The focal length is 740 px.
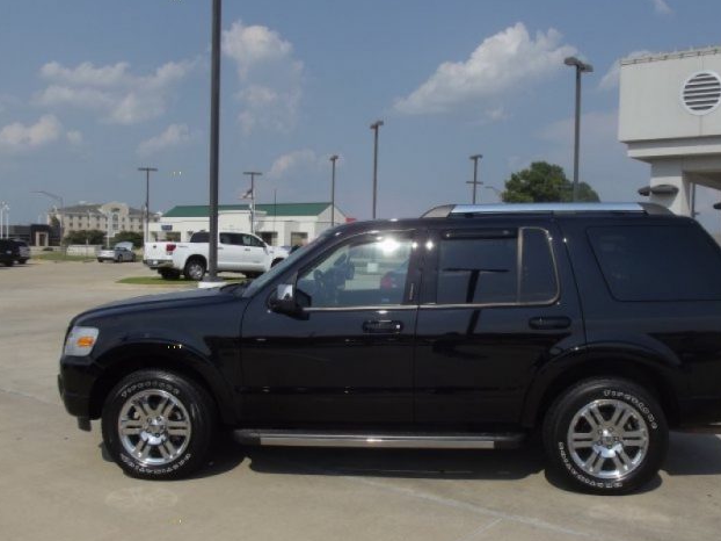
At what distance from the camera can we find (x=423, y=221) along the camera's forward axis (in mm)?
5075

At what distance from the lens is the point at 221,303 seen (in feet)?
16.5

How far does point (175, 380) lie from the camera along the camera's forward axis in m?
5.00

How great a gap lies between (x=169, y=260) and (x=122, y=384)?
2230cm

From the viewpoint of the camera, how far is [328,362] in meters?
4.82

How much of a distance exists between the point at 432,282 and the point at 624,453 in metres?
1.66

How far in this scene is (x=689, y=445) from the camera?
5.78 meters

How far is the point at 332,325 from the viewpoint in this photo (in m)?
4.84

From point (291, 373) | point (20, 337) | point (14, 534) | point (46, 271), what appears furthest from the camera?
point (46, 271)

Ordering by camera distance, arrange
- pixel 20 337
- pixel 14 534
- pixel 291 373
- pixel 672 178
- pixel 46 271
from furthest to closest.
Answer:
pixel 46 271
pixel 672 178
pixel 20 337
pixel 291 373
pixel 14 534

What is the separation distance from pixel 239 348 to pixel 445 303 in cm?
140

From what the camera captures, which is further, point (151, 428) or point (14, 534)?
point (151, 428)

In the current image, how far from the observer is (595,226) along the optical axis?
492 centimetres

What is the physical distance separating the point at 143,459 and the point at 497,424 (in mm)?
2405

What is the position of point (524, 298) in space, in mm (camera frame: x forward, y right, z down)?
(4793, 1079, 187)

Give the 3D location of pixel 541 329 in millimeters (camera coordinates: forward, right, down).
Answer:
(4705, 1174, 379)

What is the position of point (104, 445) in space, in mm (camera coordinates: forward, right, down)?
(5304, -1809, 1239)

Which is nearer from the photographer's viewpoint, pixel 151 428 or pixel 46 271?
pixel 151 428

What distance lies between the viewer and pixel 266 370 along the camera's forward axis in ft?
16.1

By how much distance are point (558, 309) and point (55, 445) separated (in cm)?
399

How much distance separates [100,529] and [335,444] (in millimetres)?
1462

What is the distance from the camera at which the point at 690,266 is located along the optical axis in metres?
4.79

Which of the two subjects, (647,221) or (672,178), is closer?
(647,221)
